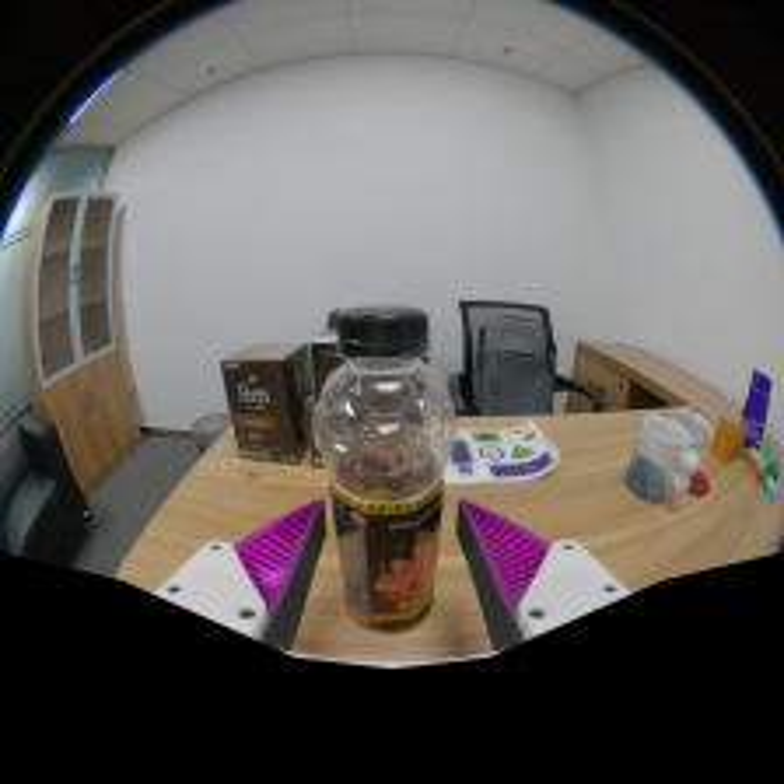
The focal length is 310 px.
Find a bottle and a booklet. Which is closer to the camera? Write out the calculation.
Bottle: pixel (383, 421), depth ≈ 12.7 cm
Booklet: pixel (516, 453), depth ≈ 42.3 cm
Depths: 12.7 < 42.3
Closer: bottle
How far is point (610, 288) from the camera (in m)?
1.441
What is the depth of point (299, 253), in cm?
141.5
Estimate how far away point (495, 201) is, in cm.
133.0
